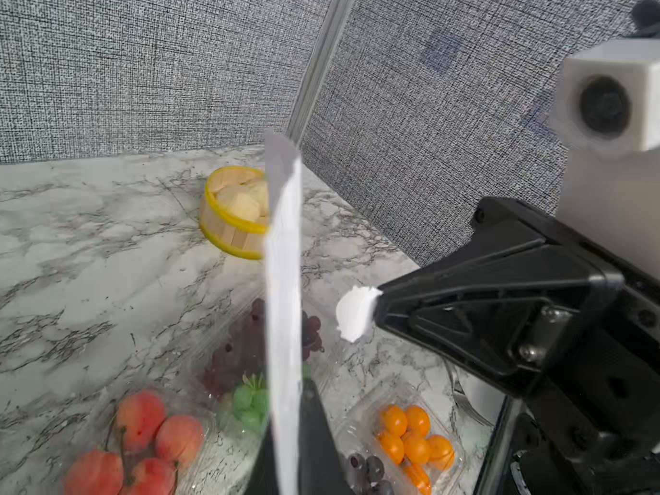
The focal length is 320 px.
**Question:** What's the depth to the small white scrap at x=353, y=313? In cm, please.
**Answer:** Approximately 12.5 centimeters.

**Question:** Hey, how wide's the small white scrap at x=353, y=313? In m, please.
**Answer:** Approximately 0.014 meters.

